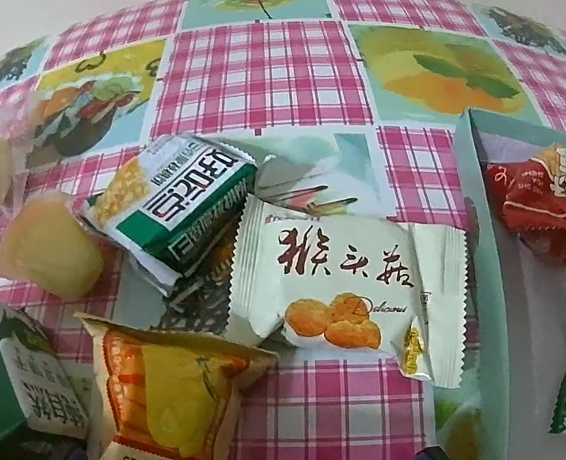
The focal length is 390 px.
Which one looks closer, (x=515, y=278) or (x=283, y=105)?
(x=515, y=278)

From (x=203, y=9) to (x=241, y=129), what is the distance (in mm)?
166

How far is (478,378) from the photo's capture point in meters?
0.126

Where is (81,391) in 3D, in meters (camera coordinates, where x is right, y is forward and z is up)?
(-0.082, 0.132, -0.062)

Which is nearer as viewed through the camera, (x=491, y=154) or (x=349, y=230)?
(x=349, y=230)

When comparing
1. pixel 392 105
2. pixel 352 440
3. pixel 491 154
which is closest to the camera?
pixel 352 440

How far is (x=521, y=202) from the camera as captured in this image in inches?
4.76

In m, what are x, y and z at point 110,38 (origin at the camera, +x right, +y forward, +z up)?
(-0.137, 0.282, 0.173)

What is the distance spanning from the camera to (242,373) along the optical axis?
116 millimetres

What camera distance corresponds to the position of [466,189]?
16.4 centimetres

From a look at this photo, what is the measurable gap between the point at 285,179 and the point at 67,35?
0.290 m

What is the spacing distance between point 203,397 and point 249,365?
21 mm

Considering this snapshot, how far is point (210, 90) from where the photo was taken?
0.745 feet

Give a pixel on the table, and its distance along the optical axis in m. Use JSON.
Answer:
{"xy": [303, 457], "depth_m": 0.114}

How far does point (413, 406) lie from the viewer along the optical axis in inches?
4.81

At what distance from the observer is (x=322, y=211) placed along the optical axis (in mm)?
173

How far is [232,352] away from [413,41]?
249 mm

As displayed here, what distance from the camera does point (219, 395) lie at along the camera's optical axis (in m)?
0.106

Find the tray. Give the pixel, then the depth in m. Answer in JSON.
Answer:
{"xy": [483, 293], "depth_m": 0.132}
